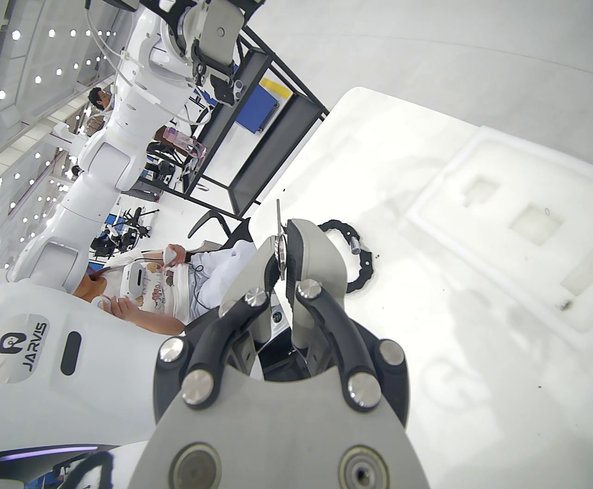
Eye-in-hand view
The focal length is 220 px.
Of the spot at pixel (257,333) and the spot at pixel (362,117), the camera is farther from the spot at pixel (362,117).
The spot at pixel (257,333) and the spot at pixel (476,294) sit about 411 millimeters from each other.
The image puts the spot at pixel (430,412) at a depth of 332 millimeters.
